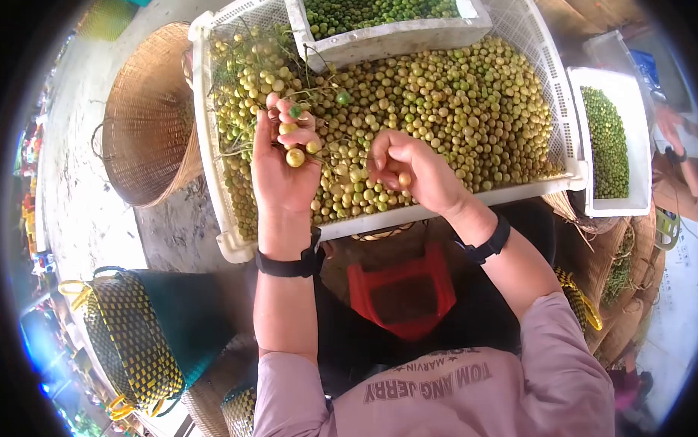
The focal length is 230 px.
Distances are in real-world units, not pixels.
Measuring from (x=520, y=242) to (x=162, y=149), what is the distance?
1252 millimetres

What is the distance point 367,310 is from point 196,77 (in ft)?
2.53

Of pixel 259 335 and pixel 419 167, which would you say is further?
pixel 259 335

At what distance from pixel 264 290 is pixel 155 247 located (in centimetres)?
140.9

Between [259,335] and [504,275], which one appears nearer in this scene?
[504,275]

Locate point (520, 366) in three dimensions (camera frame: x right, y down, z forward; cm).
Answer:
(20.5, 17.8, 18.0)

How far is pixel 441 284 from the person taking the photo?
65.9 centimetres

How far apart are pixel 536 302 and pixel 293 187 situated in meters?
0.35

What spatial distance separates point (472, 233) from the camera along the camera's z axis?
263mm

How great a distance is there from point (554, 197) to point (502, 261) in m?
0.44

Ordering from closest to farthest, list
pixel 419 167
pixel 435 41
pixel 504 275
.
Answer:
pixel 419 167 → pixel 504 275 → pixel 435 41

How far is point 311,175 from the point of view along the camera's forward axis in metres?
0.25

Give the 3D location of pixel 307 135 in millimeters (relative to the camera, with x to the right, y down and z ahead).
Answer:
(-45, -87, 233)

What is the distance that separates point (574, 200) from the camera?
0.48 meters

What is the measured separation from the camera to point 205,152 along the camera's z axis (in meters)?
0.39

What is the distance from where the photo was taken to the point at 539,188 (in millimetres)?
336

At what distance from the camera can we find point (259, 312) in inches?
11.33

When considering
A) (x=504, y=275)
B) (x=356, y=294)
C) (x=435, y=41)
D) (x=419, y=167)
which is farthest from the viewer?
(x=356, y=294)

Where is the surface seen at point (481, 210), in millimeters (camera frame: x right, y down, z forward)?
(160, -11, 248)

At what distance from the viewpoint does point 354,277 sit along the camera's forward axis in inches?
34.63

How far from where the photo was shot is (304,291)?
28.6cm

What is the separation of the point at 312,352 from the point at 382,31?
502 millimetres
